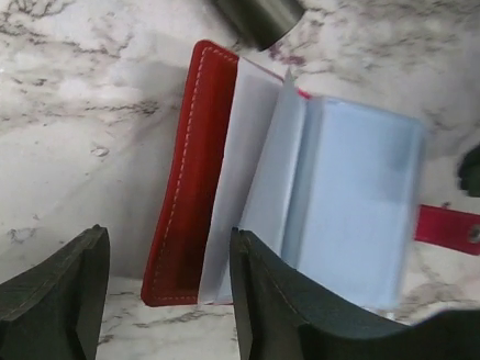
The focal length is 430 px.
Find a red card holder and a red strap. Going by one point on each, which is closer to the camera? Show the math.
Red card holder: at (174, 270), depth ≈ 16.9 cm
Red strap: at (468, 234), depth ≈ 20.8 cm
Compare the depths: 16.9 < 20.8
Answer: red card holder
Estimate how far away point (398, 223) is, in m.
0.212
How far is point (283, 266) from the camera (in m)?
0.106
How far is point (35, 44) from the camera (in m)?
0.167
